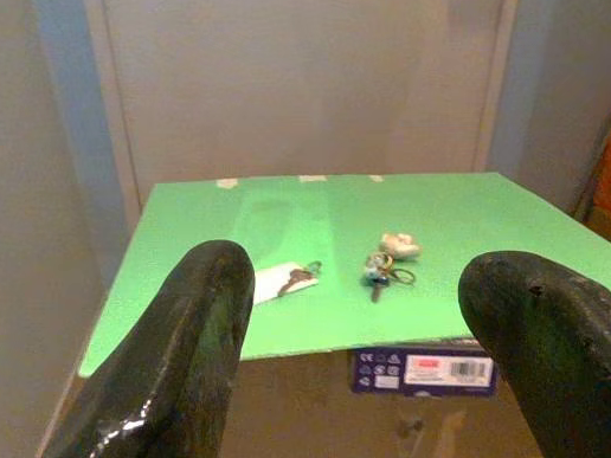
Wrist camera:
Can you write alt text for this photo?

Two dark gripper fingers frame a green surface with keys and small pale items on it.

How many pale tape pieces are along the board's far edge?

Three pieces

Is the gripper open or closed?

The gripper is open, with a wide gap between its two dark fingers.

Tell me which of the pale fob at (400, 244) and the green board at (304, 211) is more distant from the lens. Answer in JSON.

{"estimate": "green board"}

